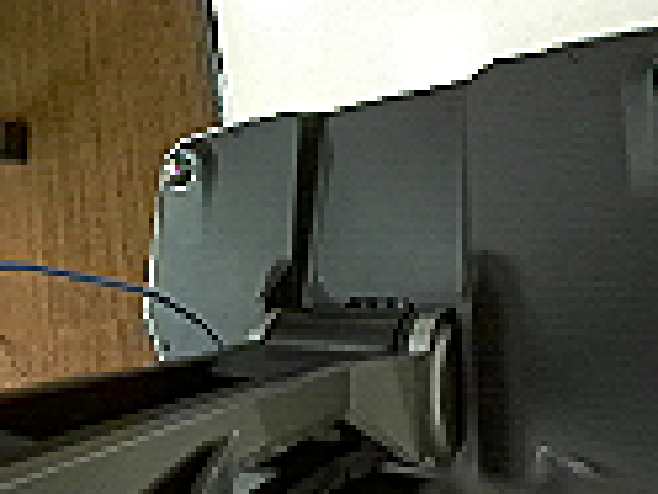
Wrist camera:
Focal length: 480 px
farther from camera (point 39,220 vs point 581,374): Point 39,220.
point 98,183 vs point 29,151 farther: Point 29,151.
range to point 522,347: 0.40m.
depth at point 61,326: 1.22m.
depth to point 299,374: 0.27m.
